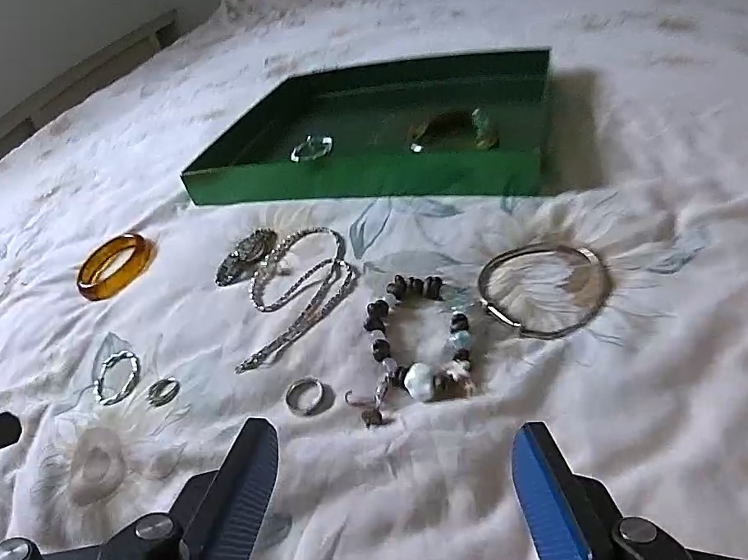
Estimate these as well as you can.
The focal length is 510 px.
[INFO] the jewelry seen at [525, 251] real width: 7.1 cm
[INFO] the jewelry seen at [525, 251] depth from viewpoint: 28.1 cm
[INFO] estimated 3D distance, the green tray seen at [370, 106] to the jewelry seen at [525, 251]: 28.5 cm
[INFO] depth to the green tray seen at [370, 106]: 49.0 cm
